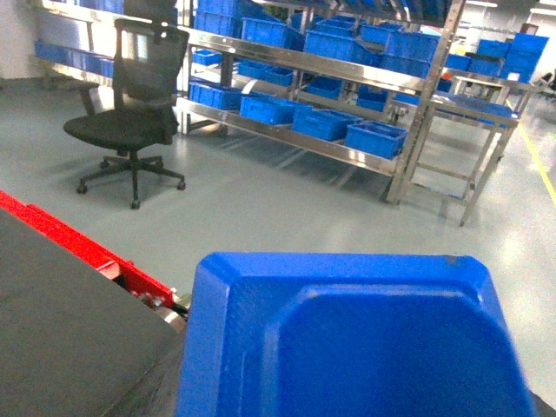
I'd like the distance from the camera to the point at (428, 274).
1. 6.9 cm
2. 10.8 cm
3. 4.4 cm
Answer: 1.
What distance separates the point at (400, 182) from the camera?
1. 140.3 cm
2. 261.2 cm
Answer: 2.
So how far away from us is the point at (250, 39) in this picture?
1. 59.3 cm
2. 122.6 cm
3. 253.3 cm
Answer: 3.
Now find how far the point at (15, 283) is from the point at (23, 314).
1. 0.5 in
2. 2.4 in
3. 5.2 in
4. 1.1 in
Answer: 2.
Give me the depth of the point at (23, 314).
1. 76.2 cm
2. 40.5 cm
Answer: 2.
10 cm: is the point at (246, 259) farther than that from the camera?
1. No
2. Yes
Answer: 1.
